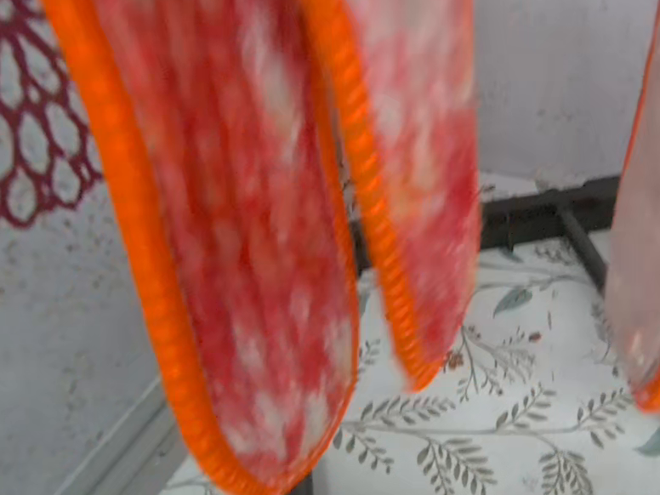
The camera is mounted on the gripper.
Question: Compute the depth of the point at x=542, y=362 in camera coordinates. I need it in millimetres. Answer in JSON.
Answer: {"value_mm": 289}

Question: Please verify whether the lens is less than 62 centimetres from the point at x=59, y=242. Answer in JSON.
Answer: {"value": true}

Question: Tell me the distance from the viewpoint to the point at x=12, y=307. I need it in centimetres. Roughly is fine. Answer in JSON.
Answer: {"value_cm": 31}

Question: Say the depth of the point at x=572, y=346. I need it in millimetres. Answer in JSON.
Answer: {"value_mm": 293}

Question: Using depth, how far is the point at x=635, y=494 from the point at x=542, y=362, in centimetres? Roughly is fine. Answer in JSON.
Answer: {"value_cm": 8}

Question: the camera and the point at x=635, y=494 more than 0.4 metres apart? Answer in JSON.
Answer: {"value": false}

